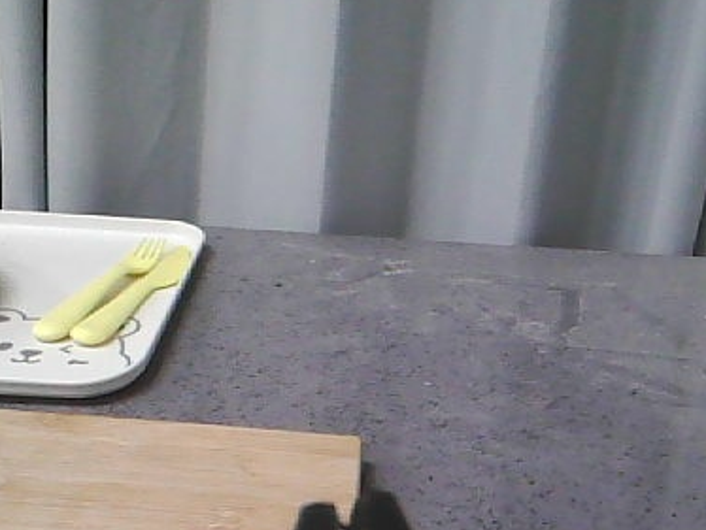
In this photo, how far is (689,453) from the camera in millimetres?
467

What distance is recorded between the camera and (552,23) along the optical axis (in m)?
0.703

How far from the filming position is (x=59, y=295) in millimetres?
598

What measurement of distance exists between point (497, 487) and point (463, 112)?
0.381 m

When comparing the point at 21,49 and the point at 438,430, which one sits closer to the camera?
the point at 438,430

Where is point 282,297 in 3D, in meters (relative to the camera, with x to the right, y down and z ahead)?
(-0.048, 0.022, 0.626)

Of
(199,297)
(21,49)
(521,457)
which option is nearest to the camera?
(521,457)

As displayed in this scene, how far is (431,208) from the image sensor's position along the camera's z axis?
76.7 centimetres

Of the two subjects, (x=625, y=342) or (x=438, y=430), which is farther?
(x=625, y=342)

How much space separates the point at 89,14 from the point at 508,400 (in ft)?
1.426

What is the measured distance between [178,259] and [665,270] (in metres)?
0.367

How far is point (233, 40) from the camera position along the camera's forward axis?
29.07 inches

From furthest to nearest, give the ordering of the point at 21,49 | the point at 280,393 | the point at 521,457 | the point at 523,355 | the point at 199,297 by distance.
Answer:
the point at 21,49 > the point at 199,297 > the point at 523,355 > the point at 280,393 > the point at 521,457

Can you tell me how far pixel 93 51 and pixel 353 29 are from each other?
200 millimetres

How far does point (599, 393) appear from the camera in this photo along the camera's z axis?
1.715 feet

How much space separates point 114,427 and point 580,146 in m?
0.464

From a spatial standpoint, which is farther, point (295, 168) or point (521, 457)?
point (295, 168)

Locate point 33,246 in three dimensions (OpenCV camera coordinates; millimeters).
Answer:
(-233, -14, 678)

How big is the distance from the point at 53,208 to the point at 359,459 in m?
0.452

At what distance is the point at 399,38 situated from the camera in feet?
2.370

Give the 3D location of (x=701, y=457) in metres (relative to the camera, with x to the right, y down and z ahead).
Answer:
(0.173, 0.096, 0.464)

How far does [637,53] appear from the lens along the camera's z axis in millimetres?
717

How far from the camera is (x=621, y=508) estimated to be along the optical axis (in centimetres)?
42.0
